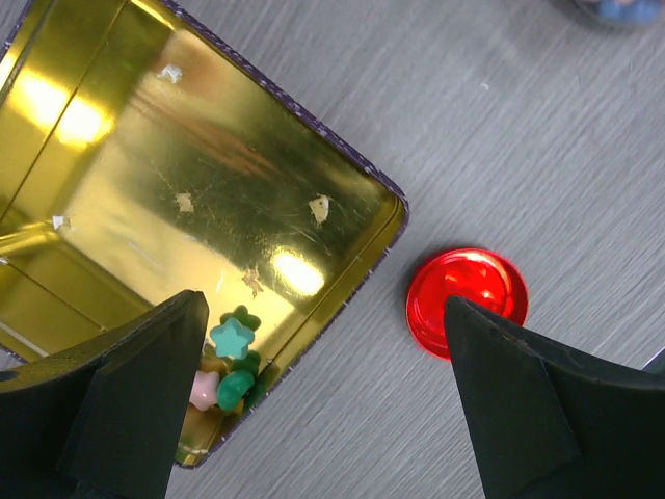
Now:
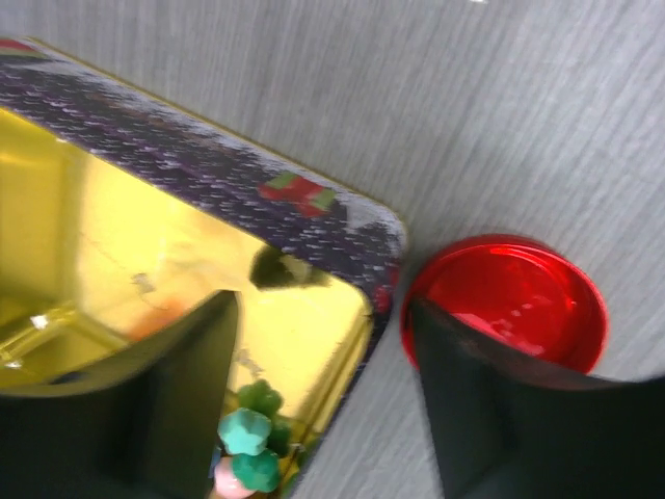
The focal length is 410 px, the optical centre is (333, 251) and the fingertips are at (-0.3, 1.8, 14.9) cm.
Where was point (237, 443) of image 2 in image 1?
[226, 342]
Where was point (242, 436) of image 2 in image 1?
[232, 336]
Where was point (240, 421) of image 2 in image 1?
[232, 324]
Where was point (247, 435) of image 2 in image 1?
[236, 336]
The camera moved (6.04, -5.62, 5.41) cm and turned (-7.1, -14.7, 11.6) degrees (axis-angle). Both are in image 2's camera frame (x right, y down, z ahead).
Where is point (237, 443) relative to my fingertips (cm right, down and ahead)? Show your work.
In image 1: (226, 342)
Lens distortion: small
Corrected for the turn = (226, 342) rotated by (7.1, 14.7, -11.6) degrees = (348, 296)
Shift in y = 296 - 443 = -147 px
Pixels from centre = 296 - 251 = 45 px
Depth = (focal length * move down - pixels from centre * move ahead) / shift = (410 * (-5.62) - 45 * 5.41) / (-147) = (-2304.2 - 243.45) / (-147) = -2547.65 / (-147) = 17.3 cm
Right of the camera = (x - centre x) * depth / focal length = (237 - 333) * 17.3 / 410 = -4.1 cm
Down from the camera = (y - centre y) * depth / focal length = (443 - 251) * 17.3 / 410 = 8.1 cm
Offset = (right, down, depth) - fingertips = (-4.1, 8.1, 17.3) - (-0.3, 1.8, 14.9) = (-3.8, 6.3, 2.4) cm
Between the fingers? no
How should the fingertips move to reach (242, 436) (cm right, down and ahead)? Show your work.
In image 1: (232, 336)
Lens distortion: small
Corrected for the turn = (232, 336) rotated by (7.1, 14.7, -11.6) degrees = (353, 290)
Shift in y = 290 - 436 = -146 px
Pixels from centre = 290 - 251 = 39 px
Depth = (focal length * move down - pixels from centre * move ahead) / shift = (410 * (-5.62) - 39 * 5.41) / (-146) = (-2304.2 - 210.99) / (-146) = -2515.19 / (-146) = 17.2 cm
Right of the camera = (x - centre x) * depth / focal length = (242 - 333) * 17.2 / 410 = -3.8 cm
Down from the camera = (y - centre y) * depth / focal length = (436 - 251) * 17.2 / 410 = 7.8 cm
Offset = (right, down, depth) - fingertips = (-3.8, 7.8, 17.2) - (-0.3, 1.8, 14.9) = (-3.5, 6.0, 2.3) cm
Between the fingers? no
